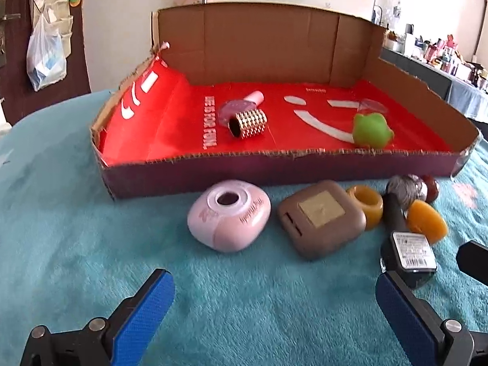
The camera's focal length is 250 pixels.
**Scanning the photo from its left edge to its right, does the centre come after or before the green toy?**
Before

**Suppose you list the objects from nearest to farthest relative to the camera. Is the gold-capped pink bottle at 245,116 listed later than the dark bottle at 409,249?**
Yes

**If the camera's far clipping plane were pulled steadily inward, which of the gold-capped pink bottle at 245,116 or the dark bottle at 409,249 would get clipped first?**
The gold-capped pink bottle

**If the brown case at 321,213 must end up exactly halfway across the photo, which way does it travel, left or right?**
Left

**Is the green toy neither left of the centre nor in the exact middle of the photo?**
Yes

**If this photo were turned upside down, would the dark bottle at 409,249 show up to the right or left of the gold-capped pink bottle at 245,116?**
Left

